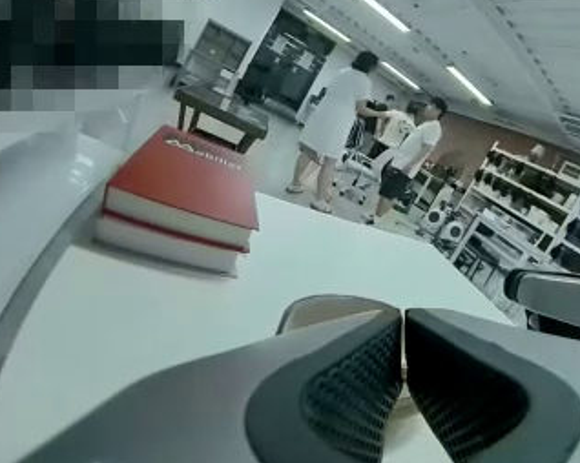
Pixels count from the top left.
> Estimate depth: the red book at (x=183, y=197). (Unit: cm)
32.8 centimeters
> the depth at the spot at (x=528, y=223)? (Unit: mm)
3123 millimeters
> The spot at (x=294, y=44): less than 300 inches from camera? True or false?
true
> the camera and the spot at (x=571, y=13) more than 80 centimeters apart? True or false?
true
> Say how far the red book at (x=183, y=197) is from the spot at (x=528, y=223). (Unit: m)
4.576 meters
